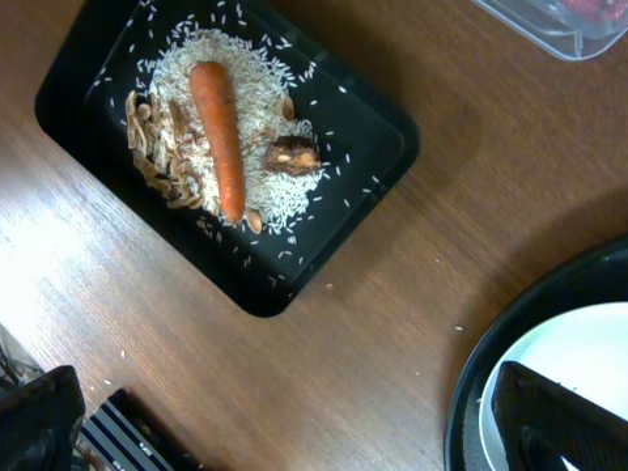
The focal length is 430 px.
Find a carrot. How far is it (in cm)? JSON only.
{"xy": [209, 83], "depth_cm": 31.8}
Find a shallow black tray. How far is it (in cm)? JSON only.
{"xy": [105, 46], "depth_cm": 36.1}
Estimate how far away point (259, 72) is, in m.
0.332
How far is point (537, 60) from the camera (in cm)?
29.1
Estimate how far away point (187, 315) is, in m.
0.393
